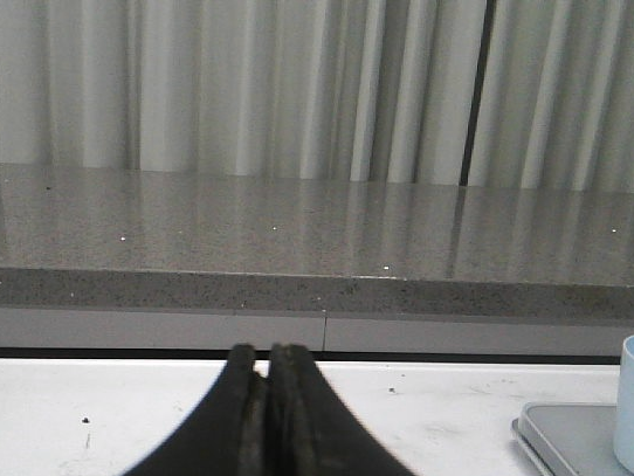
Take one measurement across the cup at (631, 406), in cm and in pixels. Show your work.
Physical span ≈ 9.0 cm
Edges: (631, 336), (631, 470)
Span in the image = 470 - 336 = 134 px
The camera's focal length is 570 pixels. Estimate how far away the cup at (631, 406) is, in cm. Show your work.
Distance = focal length * physical span / span in the image = 570 * 9.0 / 134 = 38.3 cm
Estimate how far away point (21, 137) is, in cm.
113.5
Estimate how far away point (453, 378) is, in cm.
59.2
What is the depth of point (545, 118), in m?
1.207
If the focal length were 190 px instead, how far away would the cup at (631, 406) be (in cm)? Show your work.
Distance = focal length * physical span / span in the image = 190 * 9.0 / 134 = 12.8 cm
